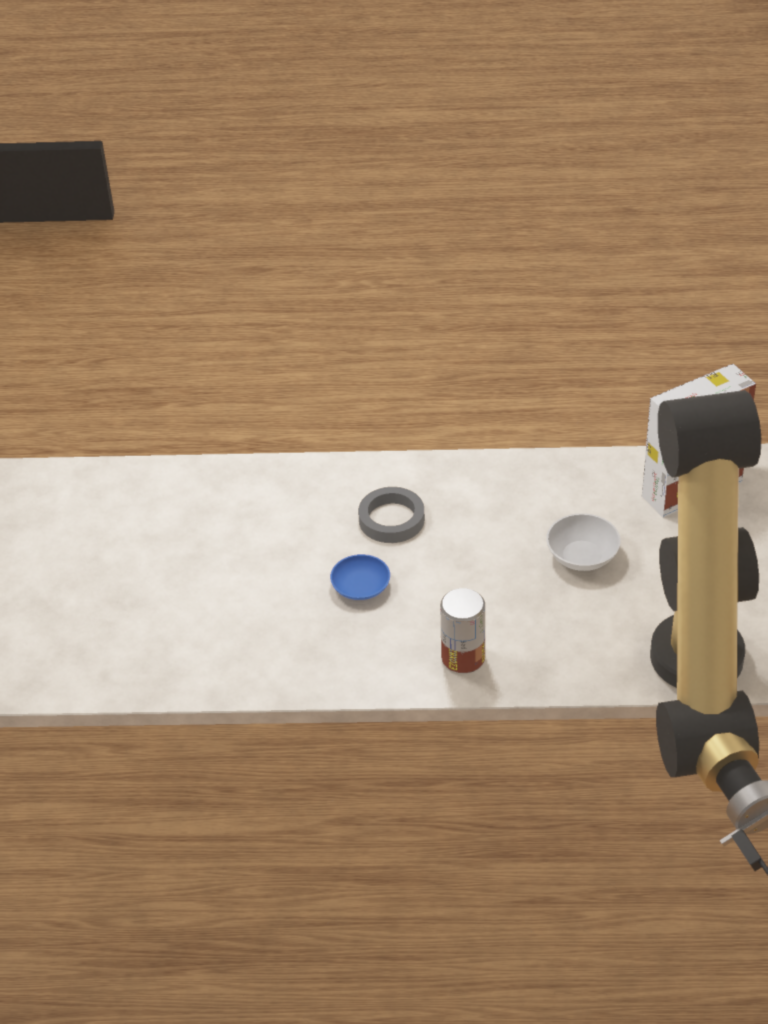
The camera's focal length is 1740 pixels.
- Distance from camera to pixel (668,513) minus distance to pixel (739,740): what is it?
- 1.6 ft
- For this image, determine the depth of pixel (423,474).
- 9.5 ft
- is the bowl located at (583,541) nearer to camera compared to pixel (754,790)
Yes or no?
- no
- Depth estimate for the can located at (463,630), please.
- 8.2 ft
- Range to pixel (350,643)?
- 8.6 ft
- depth of pixel (738,637)
- 8.4 ft
